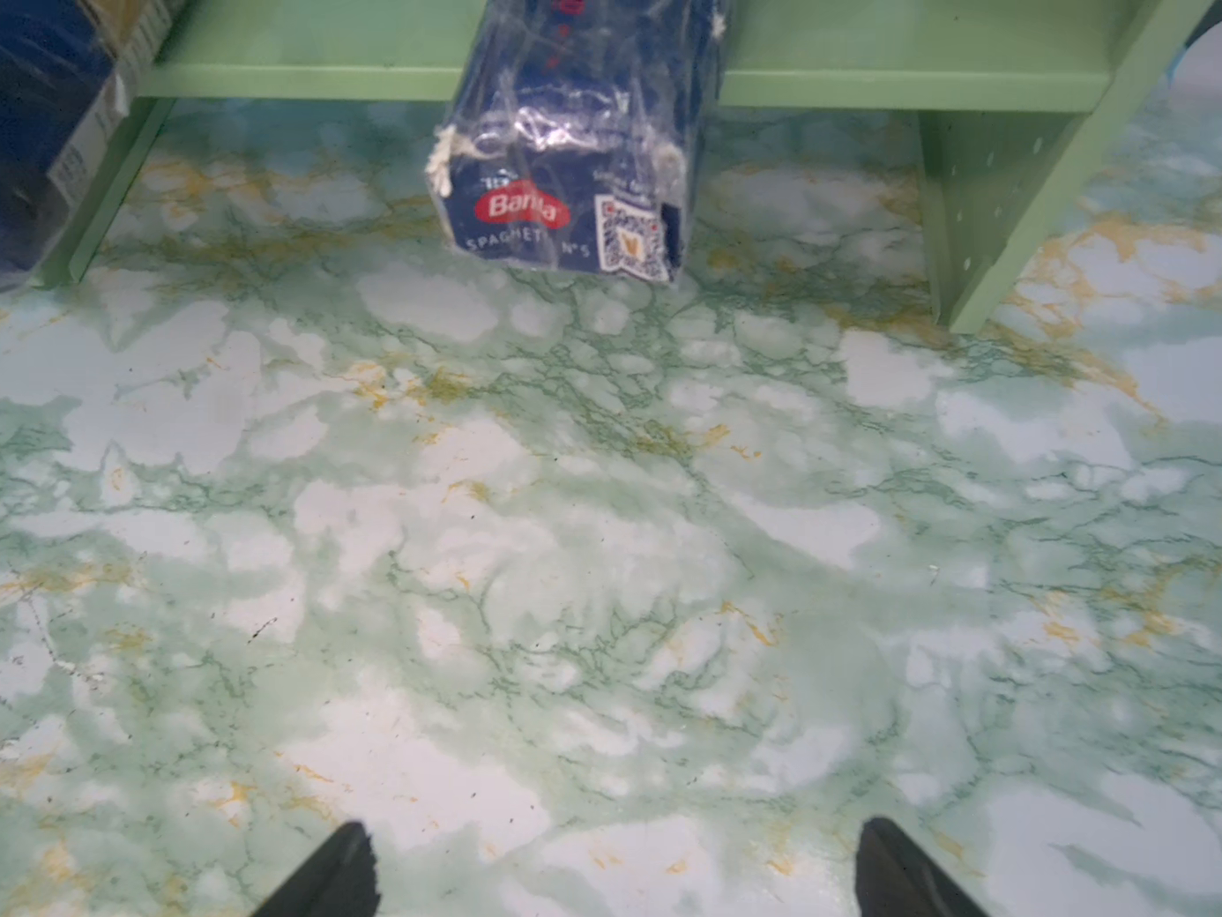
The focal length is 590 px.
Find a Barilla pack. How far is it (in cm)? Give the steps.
Pixel: (568, 141)
Endpoints: (449, 110), (700, 142)
Apparent size = sqrt((700 - 449)**2 + (142 - 110)**2) = 253 px
Real size ~ 5.8 cm
Distance = focal length * real size / apparent size = 590 * 5.8 / 253 = 13.5 cm
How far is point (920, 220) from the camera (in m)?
0.327
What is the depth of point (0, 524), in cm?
28.2
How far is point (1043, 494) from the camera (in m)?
0.266
